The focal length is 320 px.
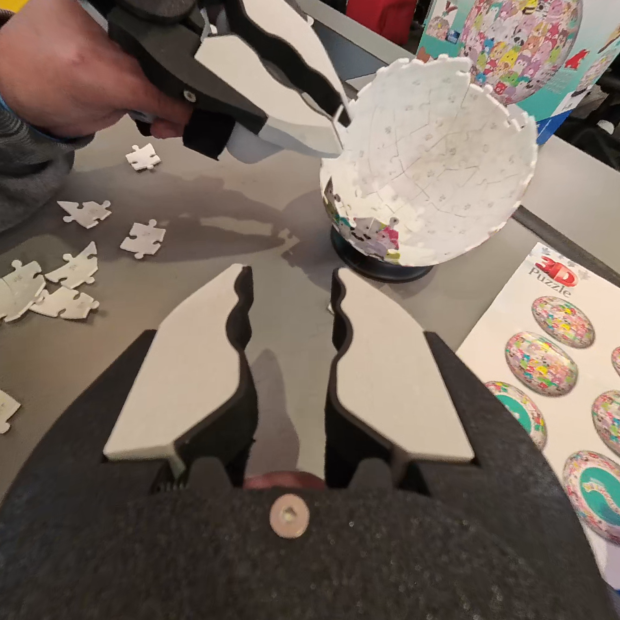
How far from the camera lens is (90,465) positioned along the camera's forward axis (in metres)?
0.058

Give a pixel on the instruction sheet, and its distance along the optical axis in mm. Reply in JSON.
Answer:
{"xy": [586, 389], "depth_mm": 224}

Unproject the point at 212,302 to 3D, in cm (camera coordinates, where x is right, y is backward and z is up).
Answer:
(-3.2, -10.1, 0.3)

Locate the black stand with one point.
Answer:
[377,266]

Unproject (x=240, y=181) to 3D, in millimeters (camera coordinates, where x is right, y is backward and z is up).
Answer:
(-68, -293, 123)

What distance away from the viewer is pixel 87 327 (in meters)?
0.202

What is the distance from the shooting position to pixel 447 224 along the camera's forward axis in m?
0.222

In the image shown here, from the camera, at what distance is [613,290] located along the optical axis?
0.275 meters

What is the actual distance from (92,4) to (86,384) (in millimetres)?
188

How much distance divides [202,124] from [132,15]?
2.10 inches

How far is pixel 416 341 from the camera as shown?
9.1 centimetres

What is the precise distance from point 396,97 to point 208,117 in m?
0.131

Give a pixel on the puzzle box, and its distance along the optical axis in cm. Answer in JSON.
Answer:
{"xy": [537, 21], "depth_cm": 30.8}

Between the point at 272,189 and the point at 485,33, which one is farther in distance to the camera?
the point at 485,33

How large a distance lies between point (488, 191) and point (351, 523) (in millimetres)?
221

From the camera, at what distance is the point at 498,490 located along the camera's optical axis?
0.197ft

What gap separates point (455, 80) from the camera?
20.3 cm

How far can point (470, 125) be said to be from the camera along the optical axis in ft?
0.718

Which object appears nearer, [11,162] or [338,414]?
[338,414]

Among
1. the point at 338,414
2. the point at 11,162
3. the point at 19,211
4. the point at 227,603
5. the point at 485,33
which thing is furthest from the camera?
the point at 485,33
